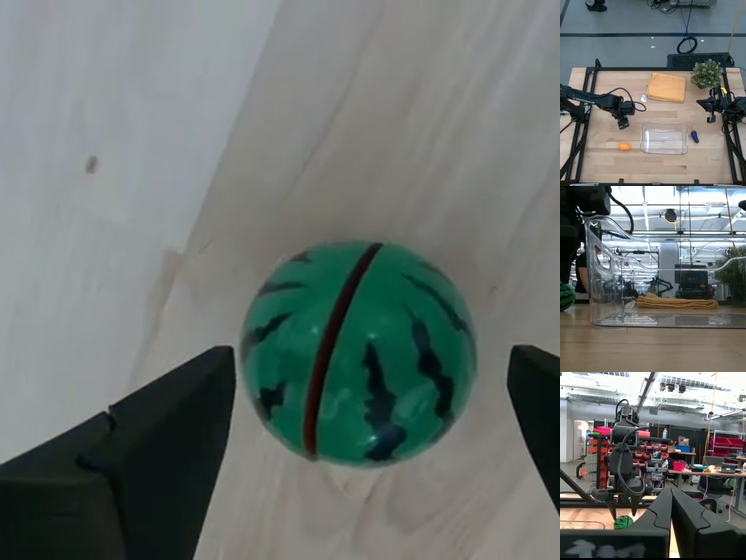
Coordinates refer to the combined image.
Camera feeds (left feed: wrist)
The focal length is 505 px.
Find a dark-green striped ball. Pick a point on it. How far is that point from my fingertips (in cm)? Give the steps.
Where the fingertips would meet: pixel (377, 372), depth ~ 11.0 cm
Dark-green striped ball: pixel (358, 374), depth ~ 11.3 cm
Ahead = object depth - fingertip depth = 11.3 - 11.0 = 0.3 cm
Right of the fingertips ~ -0.4 cm
Down from the fingertips ~ 0.1 cm
Total distance = sqrt(ahead**2 + right**2 + down**2) = sqrt(0.3**2 + (-0.4)**2 + 0.1**2) = 0.5 cm
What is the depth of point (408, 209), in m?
0.163
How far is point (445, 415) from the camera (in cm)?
12.1
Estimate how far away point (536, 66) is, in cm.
15.1
